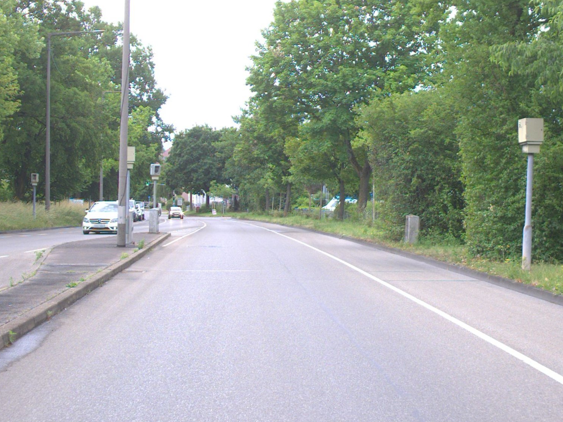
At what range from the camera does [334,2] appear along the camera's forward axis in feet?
230

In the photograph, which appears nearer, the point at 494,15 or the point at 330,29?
the point at 494,15

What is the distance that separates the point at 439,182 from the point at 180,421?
3147 cm

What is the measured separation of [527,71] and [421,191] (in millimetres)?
16388

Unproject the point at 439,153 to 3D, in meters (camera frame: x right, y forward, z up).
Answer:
(4.81, 39.47, 1.75)

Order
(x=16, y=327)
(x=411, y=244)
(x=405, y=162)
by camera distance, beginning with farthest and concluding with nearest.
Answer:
1. (x=405, y=162)
2. (x=411, y=244)
3. (x=16, y=327)

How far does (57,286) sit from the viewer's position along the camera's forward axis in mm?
20355

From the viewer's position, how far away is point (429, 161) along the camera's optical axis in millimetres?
39789

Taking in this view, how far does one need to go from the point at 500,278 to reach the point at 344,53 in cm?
4169

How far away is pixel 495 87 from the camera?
28.7 metres

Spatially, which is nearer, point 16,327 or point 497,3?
point 16,327

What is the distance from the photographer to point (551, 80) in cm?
2461

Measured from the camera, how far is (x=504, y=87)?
28.2 m

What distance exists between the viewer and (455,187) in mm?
39833

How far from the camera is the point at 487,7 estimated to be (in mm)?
29891

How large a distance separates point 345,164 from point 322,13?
14.3 meters

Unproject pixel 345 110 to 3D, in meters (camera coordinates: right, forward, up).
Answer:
(3.17, 64.15, 4.94)

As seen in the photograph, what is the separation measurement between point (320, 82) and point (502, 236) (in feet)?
139

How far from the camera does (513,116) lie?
27861mm

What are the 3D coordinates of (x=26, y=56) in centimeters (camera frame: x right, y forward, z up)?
(-1340, 6788, 807)

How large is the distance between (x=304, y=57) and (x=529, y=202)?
39.6m

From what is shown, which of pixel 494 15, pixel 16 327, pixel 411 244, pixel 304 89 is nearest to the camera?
pixel 16 327
